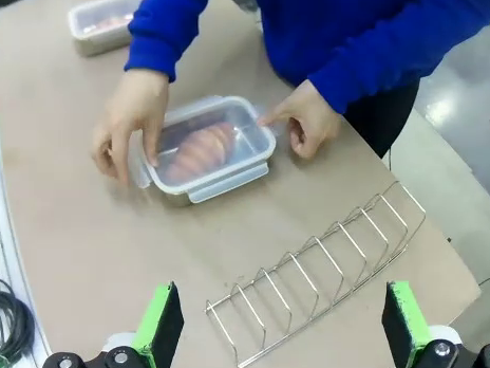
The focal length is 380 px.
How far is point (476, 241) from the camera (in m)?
1.366
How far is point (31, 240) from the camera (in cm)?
55.7
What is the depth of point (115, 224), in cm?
56.4
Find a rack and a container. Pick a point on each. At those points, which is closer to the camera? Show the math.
Rack: pixel (264, 311), depth: about 47.6 cm
Container: pixel (215, 148), depth: about 57.8 cm
Compare the depths: 47.6 < 57.8
Answer: rack
